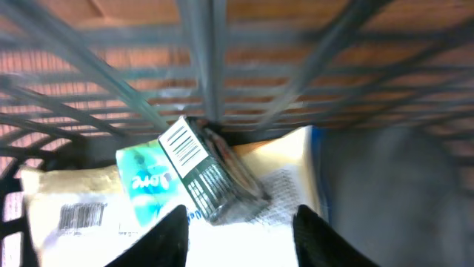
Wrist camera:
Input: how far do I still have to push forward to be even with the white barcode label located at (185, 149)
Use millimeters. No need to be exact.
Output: 43 mm
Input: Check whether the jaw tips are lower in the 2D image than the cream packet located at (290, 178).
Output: yes
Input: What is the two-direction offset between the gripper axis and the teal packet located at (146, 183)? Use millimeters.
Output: left: 58 mm / down: 22 mm
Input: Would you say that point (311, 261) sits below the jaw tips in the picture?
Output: yes
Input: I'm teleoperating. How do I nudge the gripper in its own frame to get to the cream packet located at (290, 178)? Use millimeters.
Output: right: 36 mm / down: 27 mm / forward: 63 mm
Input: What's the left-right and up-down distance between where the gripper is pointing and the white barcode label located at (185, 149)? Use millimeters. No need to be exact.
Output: left: 28 mm / up: 7 mm
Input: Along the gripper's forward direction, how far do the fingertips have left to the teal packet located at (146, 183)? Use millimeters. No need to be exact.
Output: 51 mm
